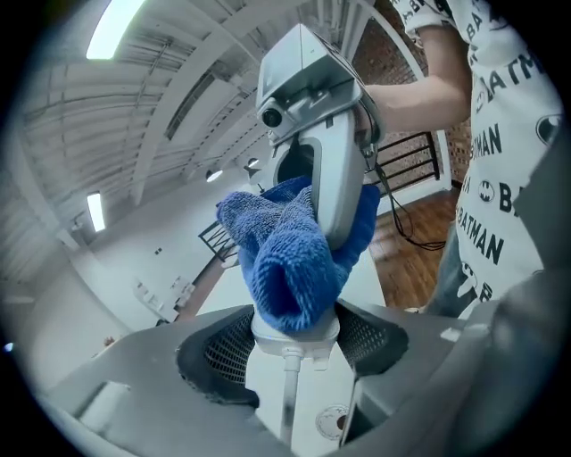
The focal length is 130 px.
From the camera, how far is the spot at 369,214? 12.1 cm
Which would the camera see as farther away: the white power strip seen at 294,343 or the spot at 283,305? The spot at 283,305
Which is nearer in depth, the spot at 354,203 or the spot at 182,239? The spot at 354,203
